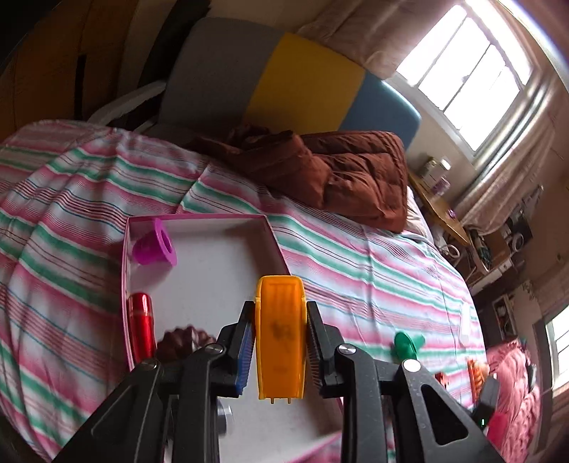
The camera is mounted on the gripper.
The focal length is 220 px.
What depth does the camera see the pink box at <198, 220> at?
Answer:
26.2 cm.
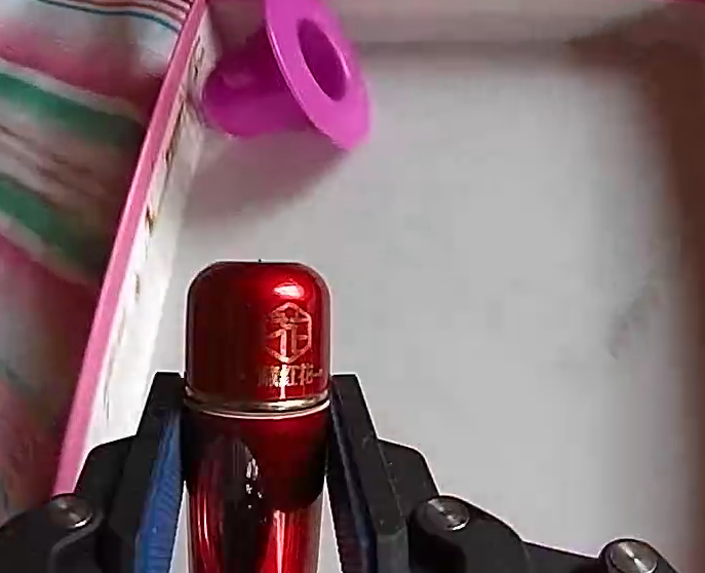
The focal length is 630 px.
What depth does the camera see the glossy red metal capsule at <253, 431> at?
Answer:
10.0 cm.
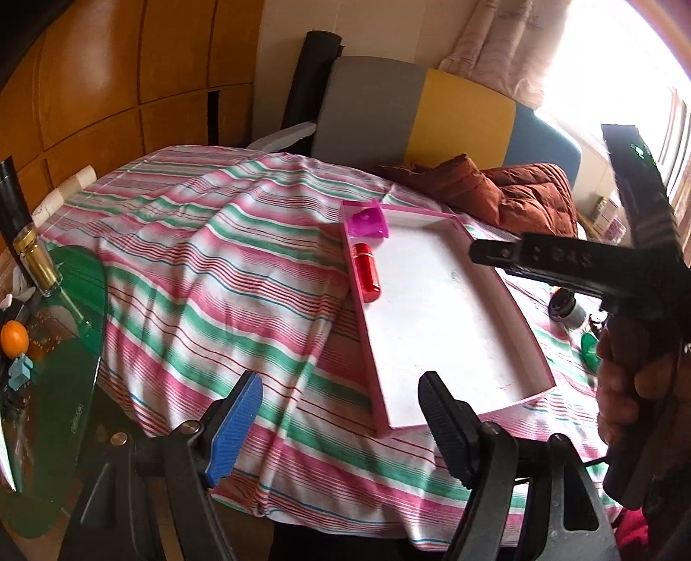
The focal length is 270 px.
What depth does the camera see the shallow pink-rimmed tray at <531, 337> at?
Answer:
22.9 cm.
